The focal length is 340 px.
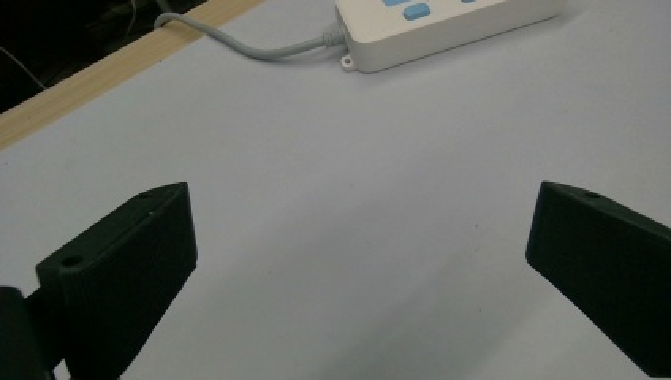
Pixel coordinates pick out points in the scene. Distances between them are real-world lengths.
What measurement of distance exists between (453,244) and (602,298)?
0.113m

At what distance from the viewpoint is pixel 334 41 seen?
26.6 cm

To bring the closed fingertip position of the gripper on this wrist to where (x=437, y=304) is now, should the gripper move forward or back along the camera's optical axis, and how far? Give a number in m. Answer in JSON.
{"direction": "forward", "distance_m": 0.060}

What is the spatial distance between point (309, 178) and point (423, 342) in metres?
0.117

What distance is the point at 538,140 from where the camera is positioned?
8.38 inches

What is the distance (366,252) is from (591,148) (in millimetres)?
150

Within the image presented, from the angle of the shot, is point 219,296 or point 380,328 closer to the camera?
point 380,328

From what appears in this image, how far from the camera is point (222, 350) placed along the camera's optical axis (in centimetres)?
17.6

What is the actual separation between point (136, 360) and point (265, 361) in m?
0.070

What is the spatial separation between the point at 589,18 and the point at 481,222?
0.198 m

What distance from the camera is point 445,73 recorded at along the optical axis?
0.833 ft

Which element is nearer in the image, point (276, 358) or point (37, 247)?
point (276, 358)

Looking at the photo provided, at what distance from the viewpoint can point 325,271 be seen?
190mm

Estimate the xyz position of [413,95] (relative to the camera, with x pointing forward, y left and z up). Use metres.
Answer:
(0.247, -0.058, 0.068)

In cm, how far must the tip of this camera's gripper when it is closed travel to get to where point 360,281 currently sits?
8.4

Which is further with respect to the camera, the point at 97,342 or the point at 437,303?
the point at 437,303

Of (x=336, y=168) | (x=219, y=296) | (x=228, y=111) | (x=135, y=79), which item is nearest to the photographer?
(x=219, y=296)

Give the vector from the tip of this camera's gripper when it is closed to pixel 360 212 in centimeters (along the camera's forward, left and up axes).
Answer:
(9.3, -0.5, -0.7)

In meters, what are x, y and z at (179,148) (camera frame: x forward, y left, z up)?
(0.256, 0.116, 0.031)

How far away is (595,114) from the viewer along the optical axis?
0.216m

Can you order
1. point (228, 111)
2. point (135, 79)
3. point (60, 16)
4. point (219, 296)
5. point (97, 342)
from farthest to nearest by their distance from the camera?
point (60, 16) > point (135, 79) > point (228, 111) > point (219, 296) > point (97, 342)

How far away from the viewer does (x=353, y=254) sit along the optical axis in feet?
0.632

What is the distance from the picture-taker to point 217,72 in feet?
0.969

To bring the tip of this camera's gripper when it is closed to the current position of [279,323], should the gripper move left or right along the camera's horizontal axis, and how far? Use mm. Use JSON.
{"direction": "left", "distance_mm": 39}

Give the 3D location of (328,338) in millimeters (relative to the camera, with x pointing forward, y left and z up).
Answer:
(172, 3, -75)

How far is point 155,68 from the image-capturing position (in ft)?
1.025

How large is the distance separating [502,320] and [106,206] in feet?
0.838
